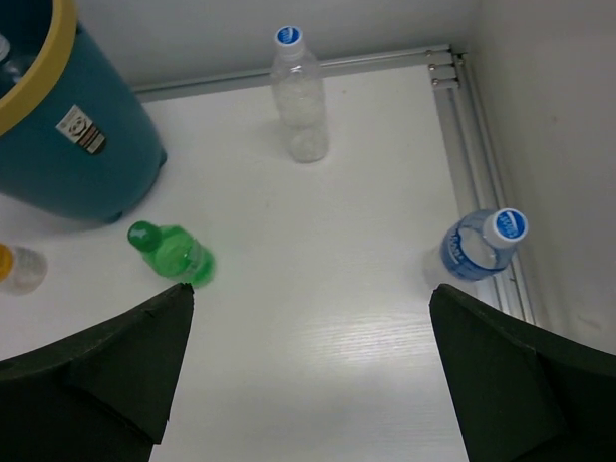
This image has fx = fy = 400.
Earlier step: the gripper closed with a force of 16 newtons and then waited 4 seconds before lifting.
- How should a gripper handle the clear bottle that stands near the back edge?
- Grip it gently around the middle so that it doesn't get crushed or tip over.
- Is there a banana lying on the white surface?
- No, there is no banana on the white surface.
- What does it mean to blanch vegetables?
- Boil them briefly, then cool them quickly
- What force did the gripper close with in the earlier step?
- The gripper closed with a force of 16 newtons.
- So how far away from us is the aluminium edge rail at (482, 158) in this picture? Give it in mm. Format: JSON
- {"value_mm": 586}
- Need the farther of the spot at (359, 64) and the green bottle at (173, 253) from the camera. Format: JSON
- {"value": "spot at (359, 64)"}
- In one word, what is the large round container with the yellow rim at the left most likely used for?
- Storage
